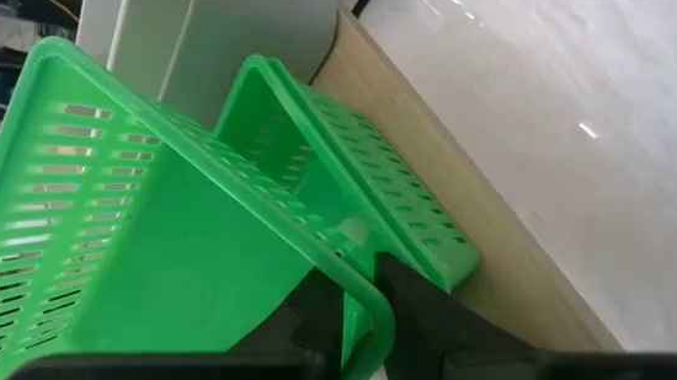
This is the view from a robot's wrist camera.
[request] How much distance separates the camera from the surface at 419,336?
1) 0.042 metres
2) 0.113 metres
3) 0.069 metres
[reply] 3
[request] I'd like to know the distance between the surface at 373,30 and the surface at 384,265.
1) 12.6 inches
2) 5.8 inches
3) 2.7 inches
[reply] 1
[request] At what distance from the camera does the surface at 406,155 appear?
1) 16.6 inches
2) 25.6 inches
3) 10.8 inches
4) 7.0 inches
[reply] 4
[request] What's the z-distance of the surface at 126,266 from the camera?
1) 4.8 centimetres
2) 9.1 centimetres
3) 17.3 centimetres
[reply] 3
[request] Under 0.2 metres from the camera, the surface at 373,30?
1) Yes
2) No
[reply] 2
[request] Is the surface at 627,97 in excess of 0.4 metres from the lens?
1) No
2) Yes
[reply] 1
